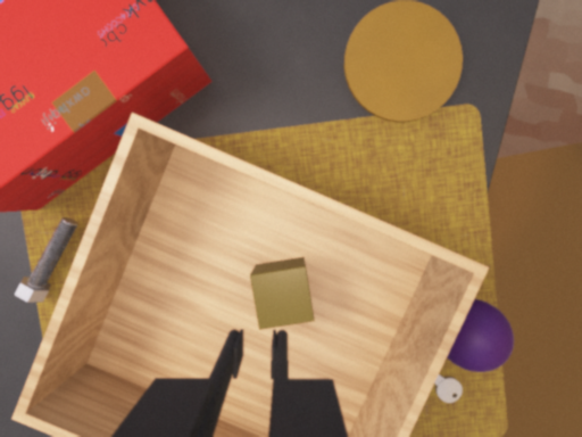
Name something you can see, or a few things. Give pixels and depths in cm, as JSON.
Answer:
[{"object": "cube", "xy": [281, 293], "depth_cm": 23.3}, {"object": "bolt", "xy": [47, 264], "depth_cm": 26.1}, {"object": "coaster", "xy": [402, 60], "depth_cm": 25.9}, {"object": "key", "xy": [448, 388], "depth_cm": 27.5}, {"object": "bin", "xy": [196, 288], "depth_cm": 27.2}, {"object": "ball", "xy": [482, 339], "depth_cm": 22.6}]

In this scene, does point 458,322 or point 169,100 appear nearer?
point 458,322

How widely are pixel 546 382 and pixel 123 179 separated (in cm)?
74.4

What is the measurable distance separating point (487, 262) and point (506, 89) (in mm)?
132

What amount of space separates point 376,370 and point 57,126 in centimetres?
27.7

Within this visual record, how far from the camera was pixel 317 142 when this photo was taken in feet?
0.877

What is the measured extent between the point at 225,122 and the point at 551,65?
3.933 ft

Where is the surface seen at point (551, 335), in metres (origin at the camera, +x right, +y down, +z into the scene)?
(0.463, 0.207, 0.621)

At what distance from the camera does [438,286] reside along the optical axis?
239 mm

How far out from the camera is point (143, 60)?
20.3 centimetres

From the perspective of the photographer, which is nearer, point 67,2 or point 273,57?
point 67,2

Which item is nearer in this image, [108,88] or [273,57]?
[108,88]

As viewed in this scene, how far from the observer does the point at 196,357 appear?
276 mm

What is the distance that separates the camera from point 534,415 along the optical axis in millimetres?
617

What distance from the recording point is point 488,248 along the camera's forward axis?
0.271 m

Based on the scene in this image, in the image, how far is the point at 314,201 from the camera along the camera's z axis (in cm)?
20.3

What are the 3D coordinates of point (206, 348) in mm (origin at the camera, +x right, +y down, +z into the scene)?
(-67, 102, 275)

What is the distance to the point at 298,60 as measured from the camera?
0.265 meters
